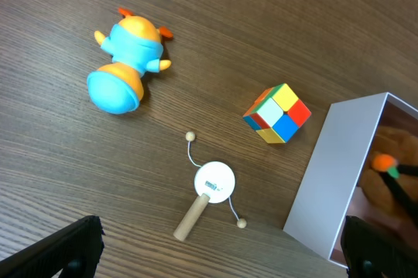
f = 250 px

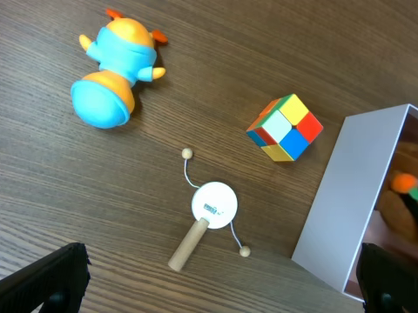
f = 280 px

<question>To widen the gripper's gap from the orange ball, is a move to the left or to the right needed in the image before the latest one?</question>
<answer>left</answer>
